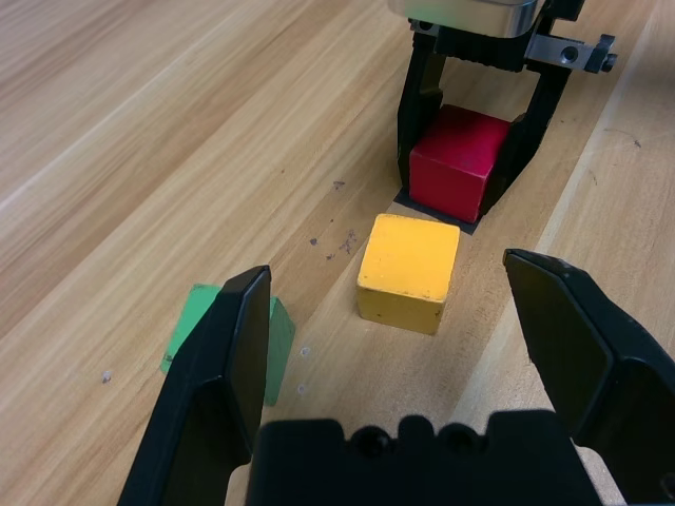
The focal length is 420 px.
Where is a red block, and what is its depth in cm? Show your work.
Position in the image: (455, 163)
Endpoints: (434, 209), (473, 111)
Size in the image = √((473 − 434)² + (209 − 111)²) = 105 px
True size ≈ 5.6 cm
Distance = focal length × true size / size in the image = 420 × 5.6 / 105 = 22.4 cm
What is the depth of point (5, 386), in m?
0.211
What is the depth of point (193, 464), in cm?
7.0
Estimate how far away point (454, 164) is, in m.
0.207
